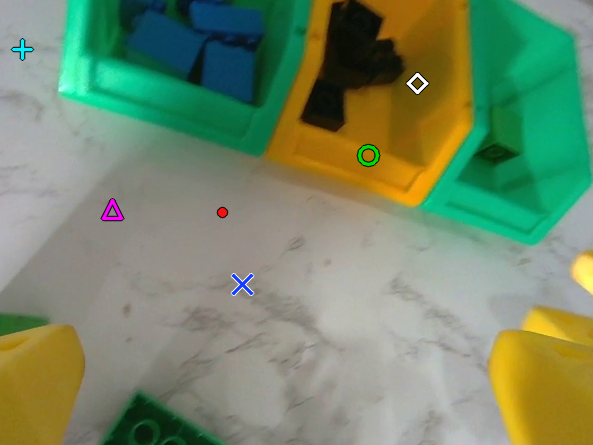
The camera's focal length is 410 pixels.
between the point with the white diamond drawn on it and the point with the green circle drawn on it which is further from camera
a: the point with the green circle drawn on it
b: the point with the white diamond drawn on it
b: the point with the white diamond drawn on it
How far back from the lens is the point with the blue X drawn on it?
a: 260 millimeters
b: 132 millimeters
a: 260 millimeters
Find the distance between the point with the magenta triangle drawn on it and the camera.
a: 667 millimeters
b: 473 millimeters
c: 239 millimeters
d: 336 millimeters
c: 239 millimeters
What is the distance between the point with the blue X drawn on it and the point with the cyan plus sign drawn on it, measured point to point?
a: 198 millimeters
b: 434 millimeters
a: 198 millimeters
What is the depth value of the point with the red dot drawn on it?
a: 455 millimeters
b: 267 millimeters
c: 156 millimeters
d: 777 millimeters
b: 267 millimeters
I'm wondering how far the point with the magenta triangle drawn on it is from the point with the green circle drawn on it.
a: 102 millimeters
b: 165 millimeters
b: 165 millimeters
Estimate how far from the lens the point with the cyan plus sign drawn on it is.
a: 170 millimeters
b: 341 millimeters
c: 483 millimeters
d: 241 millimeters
d: 241 millimeters
